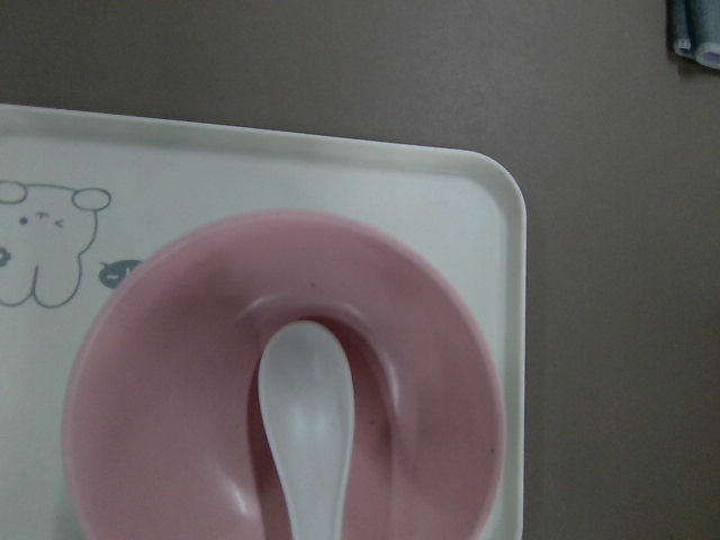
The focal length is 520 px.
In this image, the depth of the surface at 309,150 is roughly 27.6 cm.
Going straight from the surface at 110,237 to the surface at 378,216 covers 13.6 cm.
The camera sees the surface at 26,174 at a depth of 26.2 cm.
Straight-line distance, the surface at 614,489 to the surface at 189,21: 33.7 cm.
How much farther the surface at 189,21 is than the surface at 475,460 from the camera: 10.1 cm.
